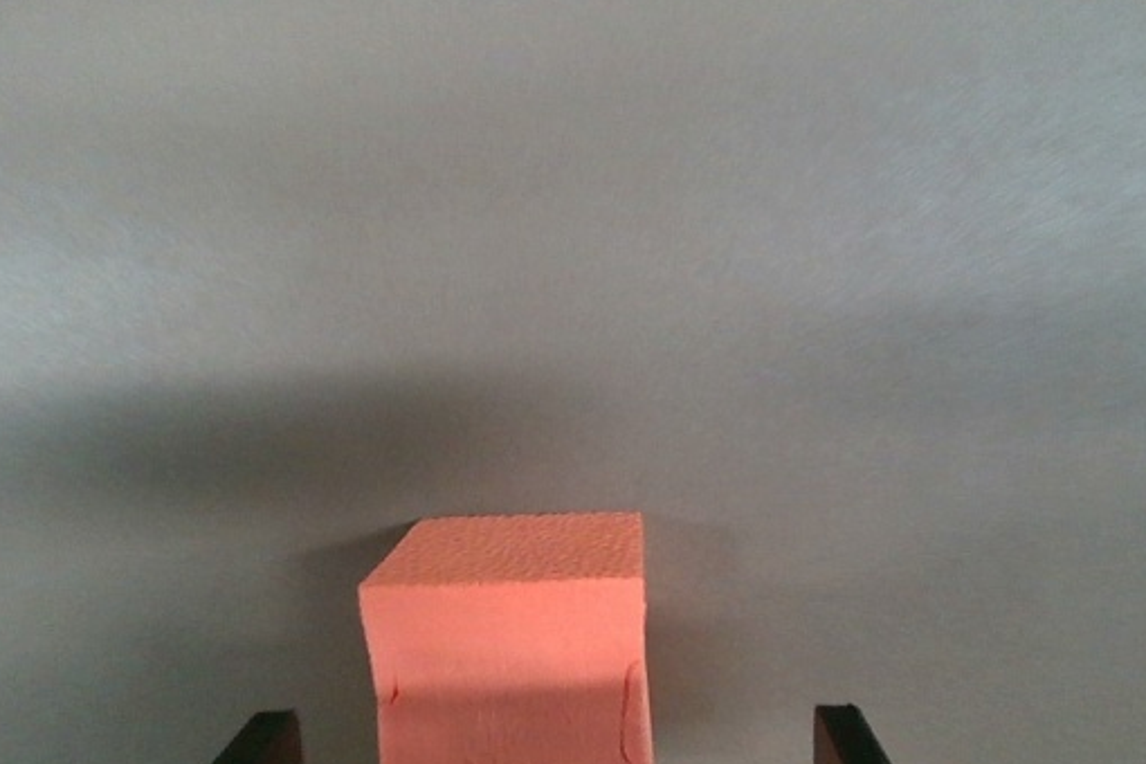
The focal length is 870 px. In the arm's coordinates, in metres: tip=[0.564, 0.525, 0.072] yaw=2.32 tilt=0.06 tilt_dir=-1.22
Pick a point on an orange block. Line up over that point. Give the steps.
Orange block: pixel (515, 726)
Where the gripper would land: (568, 682)
Offset right in the image ≈ -0.011 m
Offset up in the image ≈ -0.010 m
Image right, in the arm's axes = (cos(yaw), sin(yaw)) = (cos(2.32), sin(2.32)) = (-0.681, 0.732)
Image up, in the arm's axes = (-sin(yaw), cos(yaw)) = (-0.732, -0.681)
Move = offset right × image right + offset up × image up = -0.011 × (-0.681, 0.732) + (-0.010) × (-0.732, -0.681) = (0.015, -0.001) m
Goal = tip + move = (0.564, 0.525) + (0.015, -0.001) = (0.579, 0.524) m
Distance to move = √(0.015² + (-0.001)²) = 0.015 m
Lined up already (within 0.02 m)? 0.015 < 0.02, so yes
